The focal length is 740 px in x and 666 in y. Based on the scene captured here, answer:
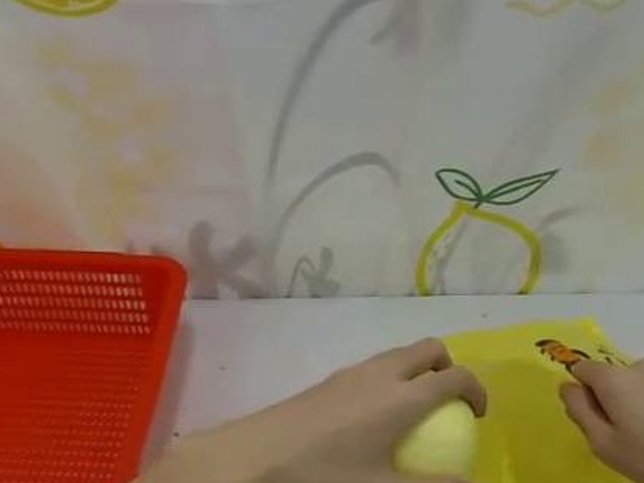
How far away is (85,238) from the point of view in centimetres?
73.9

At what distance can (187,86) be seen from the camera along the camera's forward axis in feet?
2.073

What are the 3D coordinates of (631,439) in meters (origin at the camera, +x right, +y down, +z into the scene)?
(0.181, 0.128, 0.409)

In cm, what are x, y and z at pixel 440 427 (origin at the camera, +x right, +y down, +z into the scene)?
(6.7, 11.6, 40.2)

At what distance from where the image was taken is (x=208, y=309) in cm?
79.1

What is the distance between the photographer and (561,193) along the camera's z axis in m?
0.712

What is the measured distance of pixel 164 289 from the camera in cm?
67.8

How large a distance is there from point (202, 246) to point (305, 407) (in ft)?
1.276

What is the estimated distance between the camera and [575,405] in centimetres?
45.2

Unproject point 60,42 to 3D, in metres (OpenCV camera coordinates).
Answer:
(-0.202, -0.169, 0.610)

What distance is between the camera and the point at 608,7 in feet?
1.911

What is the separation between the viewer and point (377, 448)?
36.8 cm

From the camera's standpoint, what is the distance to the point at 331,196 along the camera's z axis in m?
0.704
